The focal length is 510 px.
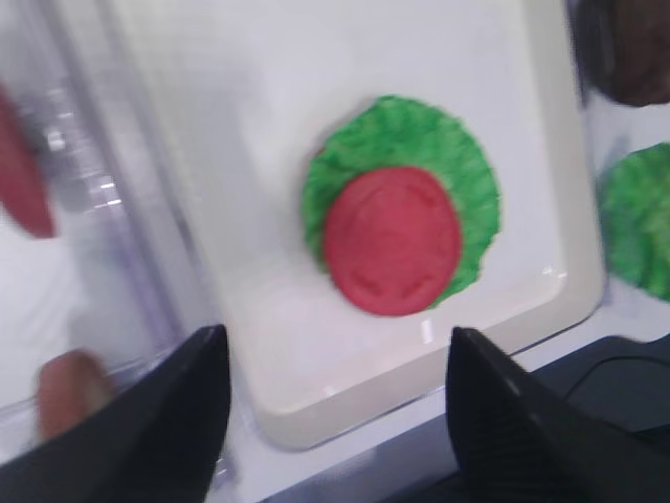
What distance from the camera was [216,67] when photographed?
0.802 feet

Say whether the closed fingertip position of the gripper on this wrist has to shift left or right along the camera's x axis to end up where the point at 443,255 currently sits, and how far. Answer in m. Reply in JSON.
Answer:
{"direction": "right", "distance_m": 0.053}

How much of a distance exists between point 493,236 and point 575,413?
219 mm

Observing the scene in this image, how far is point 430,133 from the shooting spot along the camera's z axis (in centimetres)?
27.3

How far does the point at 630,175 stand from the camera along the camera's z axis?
1.123 ft

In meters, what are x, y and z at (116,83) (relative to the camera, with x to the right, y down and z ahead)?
(-0.097, -0.064, 0.228)

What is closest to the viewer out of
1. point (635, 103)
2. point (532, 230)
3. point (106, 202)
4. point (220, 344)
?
point (220, 344)

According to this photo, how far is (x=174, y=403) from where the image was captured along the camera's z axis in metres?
0.085

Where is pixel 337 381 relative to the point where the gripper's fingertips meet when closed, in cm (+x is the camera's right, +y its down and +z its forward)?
(0.0, 6.0, 17.6)

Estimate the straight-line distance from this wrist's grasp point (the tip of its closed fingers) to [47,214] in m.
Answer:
0.115

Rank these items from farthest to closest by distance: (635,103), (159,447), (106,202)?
(635,103) > (106,202) > (159,447)

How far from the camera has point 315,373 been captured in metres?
0.290

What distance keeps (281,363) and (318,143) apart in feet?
0.397

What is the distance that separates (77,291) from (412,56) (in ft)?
0.685

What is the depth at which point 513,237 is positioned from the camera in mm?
331

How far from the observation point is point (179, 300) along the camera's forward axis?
25.4cm

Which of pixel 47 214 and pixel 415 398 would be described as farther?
pixel 415 398

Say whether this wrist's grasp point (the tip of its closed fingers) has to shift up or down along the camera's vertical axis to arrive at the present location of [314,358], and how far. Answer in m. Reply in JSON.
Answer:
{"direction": "down", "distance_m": 0.045}

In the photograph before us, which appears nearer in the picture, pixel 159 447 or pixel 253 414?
pixel 159 447

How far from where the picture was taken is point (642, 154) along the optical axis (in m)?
0.335

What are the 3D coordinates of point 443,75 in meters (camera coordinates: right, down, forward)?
(0.061, -0.087, 0.294)

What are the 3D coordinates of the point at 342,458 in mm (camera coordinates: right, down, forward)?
(4, 134, 303)

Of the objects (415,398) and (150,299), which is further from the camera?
(415,398)

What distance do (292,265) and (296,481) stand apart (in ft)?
0.414

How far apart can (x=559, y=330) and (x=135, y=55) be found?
29.4 centimetres

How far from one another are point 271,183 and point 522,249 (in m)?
0.175

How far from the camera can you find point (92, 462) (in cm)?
6.7
